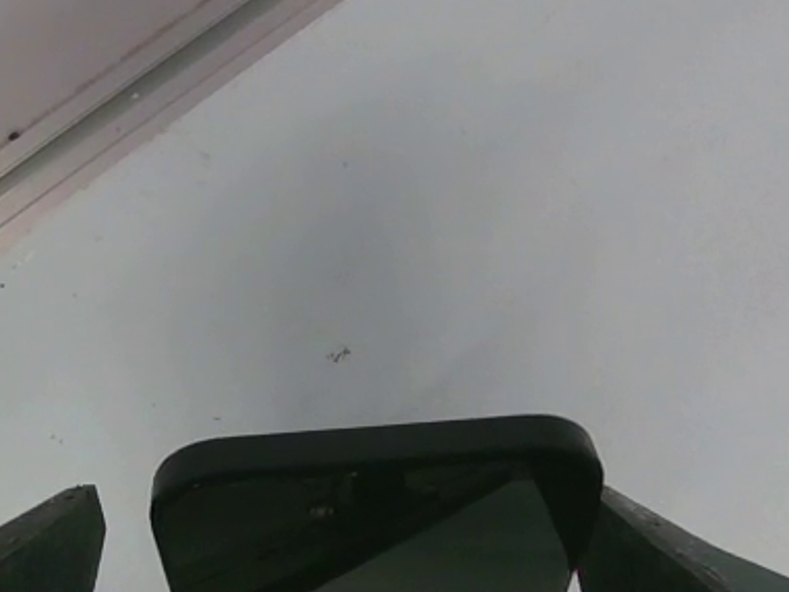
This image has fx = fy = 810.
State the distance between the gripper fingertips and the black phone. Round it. 2 centimeters.
